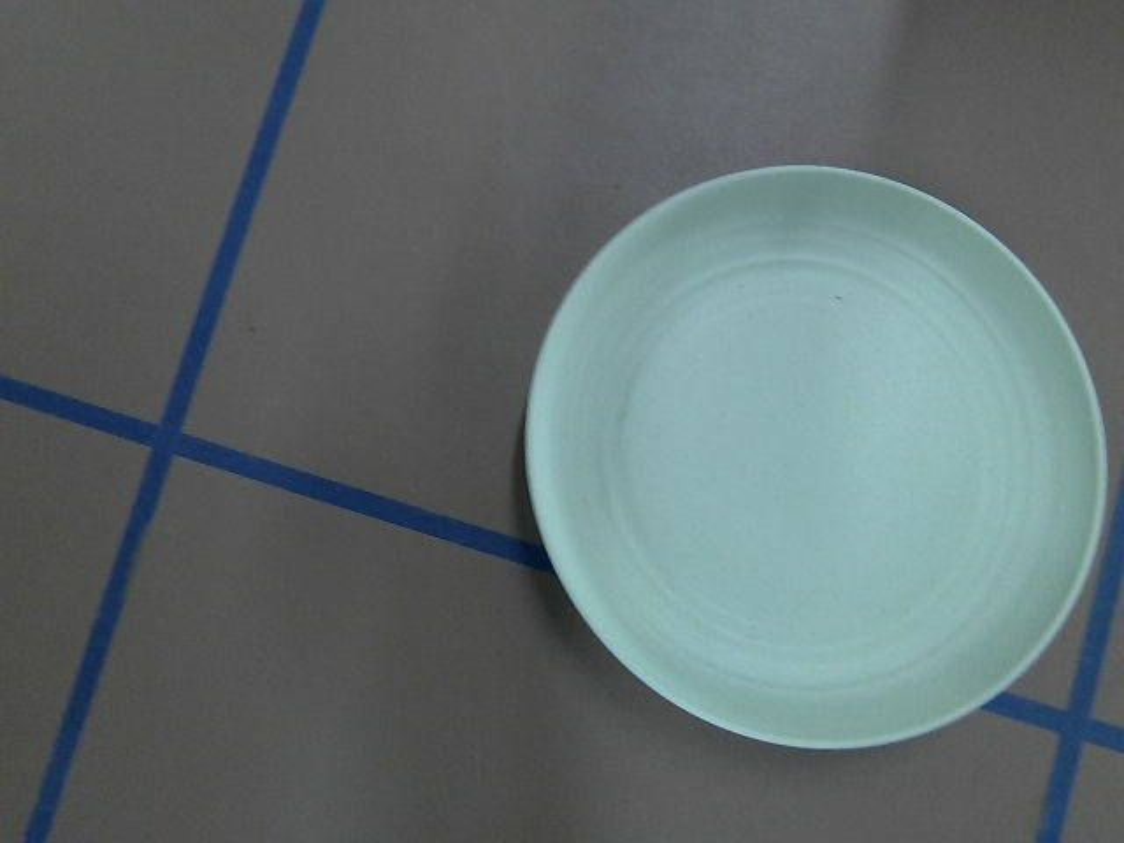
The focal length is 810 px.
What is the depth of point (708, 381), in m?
0.344
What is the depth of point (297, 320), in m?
0.368
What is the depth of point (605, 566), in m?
0.326
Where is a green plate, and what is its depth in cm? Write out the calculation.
Location: (817, 431)
Endpoints: (606, 247), (1027, 668)
Span in pixels = √((1027 - 606)² + (668 - 247)²) = 595 px
True span ≈ 22.9 cm
Distance = focal length × true span / span in pixels = 810 × 22.9 / 595 = 31.2 cm
